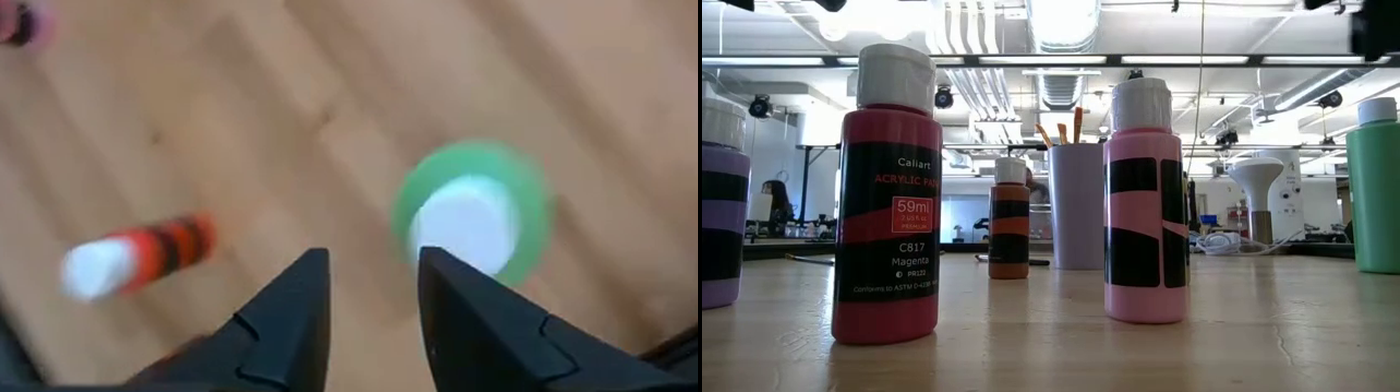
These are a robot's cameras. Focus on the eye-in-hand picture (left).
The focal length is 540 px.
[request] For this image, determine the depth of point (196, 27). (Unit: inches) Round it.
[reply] about 13 inches
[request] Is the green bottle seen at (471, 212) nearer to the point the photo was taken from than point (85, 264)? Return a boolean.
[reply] true
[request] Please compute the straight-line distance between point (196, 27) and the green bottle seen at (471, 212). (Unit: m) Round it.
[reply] about 0.26 metres
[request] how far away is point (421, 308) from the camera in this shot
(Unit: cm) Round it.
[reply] about 10 centimetres
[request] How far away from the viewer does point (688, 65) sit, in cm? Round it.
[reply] about 27 centimetres
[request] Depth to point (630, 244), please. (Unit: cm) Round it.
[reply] about 29 centimetres
